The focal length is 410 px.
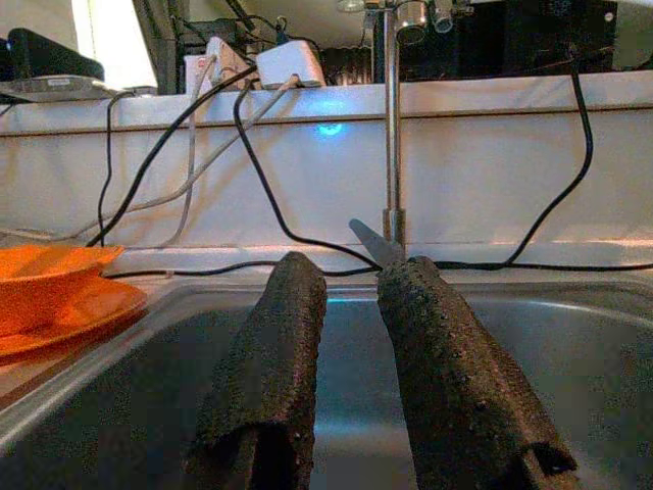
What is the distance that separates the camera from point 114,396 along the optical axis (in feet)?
1.03

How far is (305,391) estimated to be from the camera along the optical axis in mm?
64

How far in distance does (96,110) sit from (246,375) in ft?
1.85

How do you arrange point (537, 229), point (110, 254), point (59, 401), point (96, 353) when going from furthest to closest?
point (537, 229), point (110, 254), point (96, 353), point (59, 401)

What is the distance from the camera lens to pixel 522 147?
0.49 metres

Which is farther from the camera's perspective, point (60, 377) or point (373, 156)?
point (373, 156)

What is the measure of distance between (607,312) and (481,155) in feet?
0.72

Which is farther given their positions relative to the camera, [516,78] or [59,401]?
[516,78]

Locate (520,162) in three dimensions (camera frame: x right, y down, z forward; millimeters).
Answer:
(236, -89, 496)

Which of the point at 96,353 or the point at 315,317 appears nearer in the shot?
the point at 315,317

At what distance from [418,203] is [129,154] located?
0.38 meters

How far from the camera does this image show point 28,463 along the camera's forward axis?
234mm

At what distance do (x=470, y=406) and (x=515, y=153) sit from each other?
0.50 metres

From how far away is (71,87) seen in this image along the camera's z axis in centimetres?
48.3

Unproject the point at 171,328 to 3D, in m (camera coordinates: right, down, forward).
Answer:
(-0.151, 0.090, 0.401)

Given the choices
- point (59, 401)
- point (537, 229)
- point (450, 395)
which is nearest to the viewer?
point (450, 395)

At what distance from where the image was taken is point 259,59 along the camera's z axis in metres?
0.47

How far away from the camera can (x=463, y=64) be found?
0.55 meters

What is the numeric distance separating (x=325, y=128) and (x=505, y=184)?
0.23 metres

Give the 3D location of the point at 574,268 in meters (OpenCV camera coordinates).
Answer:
(0.302, 0.040, 0.495)

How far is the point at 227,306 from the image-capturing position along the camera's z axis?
449 millimetres

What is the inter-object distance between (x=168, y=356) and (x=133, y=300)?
0.262 feet

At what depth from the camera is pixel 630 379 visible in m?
0.36
